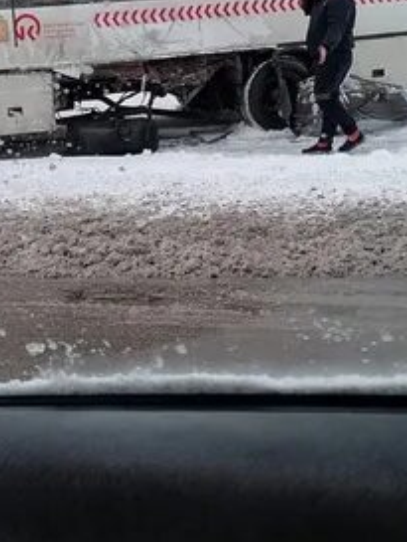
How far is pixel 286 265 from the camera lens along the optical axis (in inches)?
159

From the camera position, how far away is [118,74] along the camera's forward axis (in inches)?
306

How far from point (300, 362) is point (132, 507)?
2.41 ft

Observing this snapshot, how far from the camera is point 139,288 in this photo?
152 inches

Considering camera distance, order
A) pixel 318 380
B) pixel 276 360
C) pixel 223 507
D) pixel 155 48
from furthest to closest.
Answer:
pixel 155 48 → pixel 276 360 → pixel 318 380 → pixel 223 507

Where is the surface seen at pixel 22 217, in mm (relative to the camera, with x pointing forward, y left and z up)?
(4959, 922, 271)

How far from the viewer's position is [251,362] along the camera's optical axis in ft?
7.47

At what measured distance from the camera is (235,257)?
429 centimetres

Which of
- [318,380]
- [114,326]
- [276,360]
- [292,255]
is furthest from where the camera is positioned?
[292,255]

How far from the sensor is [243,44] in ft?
27.2

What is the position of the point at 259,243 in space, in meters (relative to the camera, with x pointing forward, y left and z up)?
(4.44, -0.25, 0.13)

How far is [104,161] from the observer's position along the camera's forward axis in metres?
6.32

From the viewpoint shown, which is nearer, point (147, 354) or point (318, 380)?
point (318, 380)

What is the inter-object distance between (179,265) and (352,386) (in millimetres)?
2412

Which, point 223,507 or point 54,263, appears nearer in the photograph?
point 223,507

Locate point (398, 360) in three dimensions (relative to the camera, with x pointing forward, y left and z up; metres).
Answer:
(2.24, -0.42, -0.19)

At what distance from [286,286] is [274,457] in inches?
79.6

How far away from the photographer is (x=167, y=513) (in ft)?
5.27

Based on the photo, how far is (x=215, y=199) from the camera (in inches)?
207

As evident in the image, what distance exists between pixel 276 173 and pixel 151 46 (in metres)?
2.94

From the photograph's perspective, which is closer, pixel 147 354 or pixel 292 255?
pixel 147 354

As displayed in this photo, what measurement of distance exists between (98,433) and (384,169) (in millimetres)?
3661

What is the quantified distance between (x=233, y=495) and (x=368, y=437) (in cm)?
25
